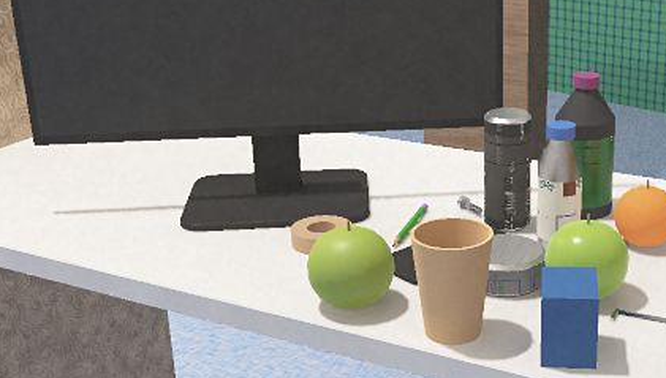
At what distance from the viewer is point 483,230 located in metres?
0.927

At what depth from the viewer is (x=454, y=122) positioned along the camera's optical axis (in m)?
1.241

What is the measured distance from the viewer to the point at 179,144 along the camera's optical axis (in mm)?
1519

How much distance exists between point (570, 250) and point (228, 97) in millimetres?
474

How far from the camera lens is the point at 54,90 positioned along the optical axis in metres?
1.233

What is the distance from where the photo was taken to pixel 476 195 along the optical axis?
1267 mm

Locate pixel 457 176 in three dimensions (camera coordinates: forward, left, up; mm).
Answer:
(1334, -163, 16)

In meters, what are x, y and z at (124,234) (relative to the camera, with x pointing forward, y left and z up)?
(1.213, 0.236, -0.052)

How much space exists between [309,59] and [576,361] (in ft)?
1.694

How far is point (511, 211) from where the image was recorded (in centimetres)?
114.0

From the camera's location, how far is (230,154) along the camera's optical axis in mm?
1467

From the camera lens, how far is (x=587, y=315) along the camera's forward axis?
0.850m

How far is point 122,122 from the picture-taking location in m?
1.245

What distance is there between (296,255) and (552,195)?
0.933 ft

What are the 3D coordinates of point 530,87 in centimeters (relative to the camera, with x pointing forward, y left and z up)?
(278.0, -54.0, 27.8)
